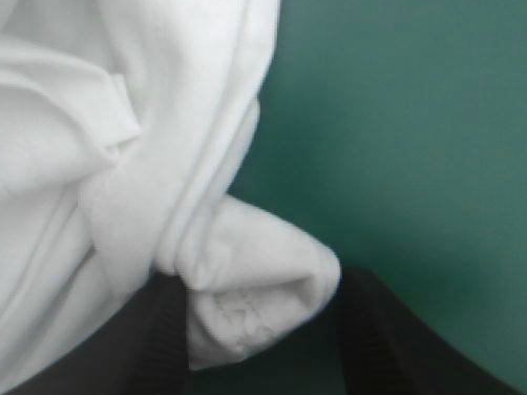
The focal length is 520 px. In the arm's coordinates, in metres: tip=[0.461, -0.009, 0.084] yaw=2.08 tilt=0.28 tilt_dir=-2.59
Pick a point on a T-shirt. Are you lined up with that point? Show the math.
T-shirt: pixel (260, 287)
Spot straight below the gripper: (264, 303)
Gap right in the image ≈ -0.001 m
Gap up in the image ≈ 0.005 m
Image right, in the arm's axes = (cos(yaw), sin(yaw)) = (cos(2.08), sin(2.08)) = (-0.487, 0.873)
Image up, in the arm's axes = (-sin(yaw), cos(yaw)) = (-0.873, -0.487)
Move = gap right × image right + gap up × image up = -0.001 × (-0.487, 0.873) + 0.005 × (-0.873, -0.487) = (-0.004, -0.003) m
Goal = tip + move = (0.461, -0.009) + (-0.004, -0.003) = (0.457, -0.012) m
Distance to move = √((-0.004)² + (-0.003)²) = 0.005 m
Lined up (within 0.02 m)? 0.005 < 0.02, so yes
